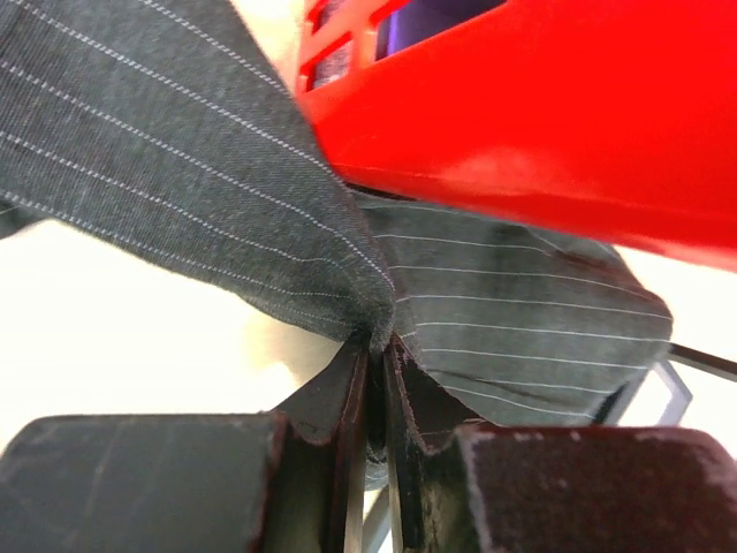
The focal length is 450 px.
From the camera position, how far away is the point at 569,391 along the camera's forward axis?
0.192 meters

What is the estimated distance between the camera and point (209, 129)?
0.367 ft

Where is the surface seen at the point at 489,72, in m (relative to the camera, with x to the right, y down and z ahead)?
(0.019, -0.037, 0.078)

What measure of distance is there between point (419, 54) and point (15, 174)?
9.7cm

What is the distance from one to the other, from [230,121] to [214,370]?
0.078m

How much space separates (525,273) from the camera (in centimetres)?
18.4

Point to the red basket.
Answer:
(553,104)

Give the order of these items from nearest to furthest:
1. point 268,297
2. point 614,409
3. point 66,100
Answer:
point 66,100 → point 268,297 → point 614,409

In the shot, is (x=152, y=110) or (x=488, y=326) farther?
(x=488, y=326)

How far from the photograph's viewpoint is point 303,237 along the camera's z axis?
5.05 inches

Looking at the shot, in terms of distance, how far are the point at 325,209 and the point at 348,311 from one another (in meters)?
0.032

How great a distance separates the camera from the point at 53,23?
98 mm

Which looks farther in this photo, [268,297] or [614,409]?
[614,409]

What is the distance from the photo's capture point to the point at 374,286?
13.5 centimetres

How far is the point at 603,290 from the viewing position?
0.626ft

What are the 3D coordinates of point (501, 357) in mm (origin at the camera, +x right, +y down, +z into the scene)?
(50, 30, 181)

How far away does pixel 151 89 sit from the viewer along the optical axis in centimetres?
10.6

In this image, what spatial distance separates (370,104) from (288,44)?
5.4 cm
